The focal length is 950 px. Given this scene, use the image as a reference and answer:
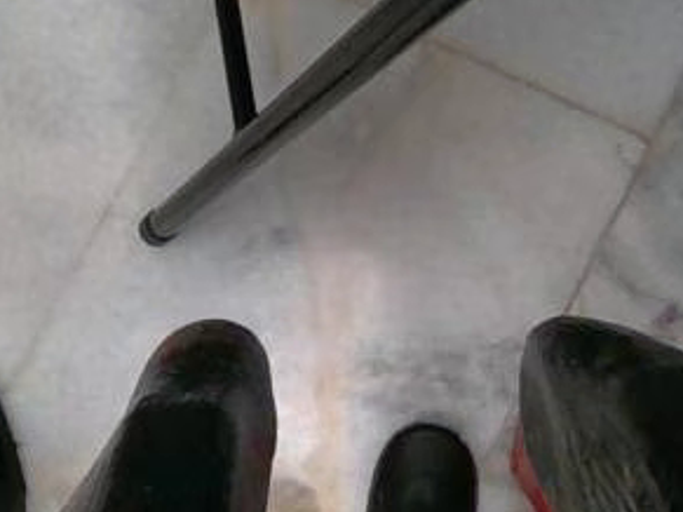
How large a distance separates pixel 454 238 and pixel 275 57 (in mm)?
179

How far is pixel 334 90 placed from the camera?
0.40 m

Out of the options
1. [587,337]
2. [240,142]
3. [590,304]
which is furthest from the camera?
[590,304]

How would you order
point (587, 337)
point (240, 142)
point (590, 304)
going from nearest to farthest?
point (587, 337)
point (240, 142)
point (590, 304)

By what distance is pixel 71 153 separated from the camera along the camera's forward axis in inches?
26.57

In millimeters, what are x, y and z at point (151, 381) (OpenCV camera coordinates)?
(-18, 12, 87)

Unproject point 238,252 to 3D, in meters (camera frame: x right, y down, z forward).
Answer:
(-0.074, -0.001, 0.661)

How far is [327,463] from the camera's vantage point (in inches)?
25.35

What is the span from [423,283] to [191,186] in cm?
18.6

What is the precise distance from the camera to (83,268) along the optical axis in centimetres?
66.5

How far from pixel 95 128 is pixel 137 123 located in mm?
31

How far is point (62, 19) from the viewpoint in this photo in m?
0.69

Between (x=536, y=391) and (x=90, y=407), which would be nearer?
(x=536, y=391)

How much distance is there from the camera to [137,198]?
66.9 cm

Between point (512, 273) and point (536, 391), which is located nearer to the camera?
point (536, 391)

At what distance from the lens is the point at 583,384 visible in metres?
0.09

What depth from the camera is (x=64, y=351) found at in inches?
25.99

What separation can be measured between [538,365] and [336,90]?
308 millimetres

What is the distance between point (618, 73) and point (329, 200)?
0.22m

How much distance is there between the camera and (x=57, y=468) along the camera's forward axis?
65.2 cm

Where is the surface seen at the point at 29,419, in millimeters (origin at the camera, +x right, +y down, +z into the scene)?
(-222, 116, 656)

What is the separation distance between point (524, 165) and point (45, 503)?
40.8 centimetres

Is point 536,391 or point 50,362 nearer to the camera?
point 536,391
